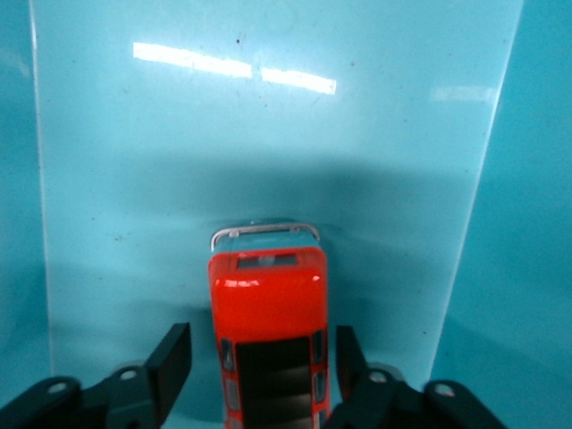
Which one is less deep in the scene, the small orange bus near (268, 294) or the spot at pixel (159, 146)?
small orange bus near (268, 294)
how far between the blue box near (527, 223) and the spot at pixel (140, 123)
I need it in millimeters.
179
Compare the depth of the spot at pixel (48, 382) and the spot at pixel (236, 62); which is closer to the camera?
spot at pixel (48, 382)
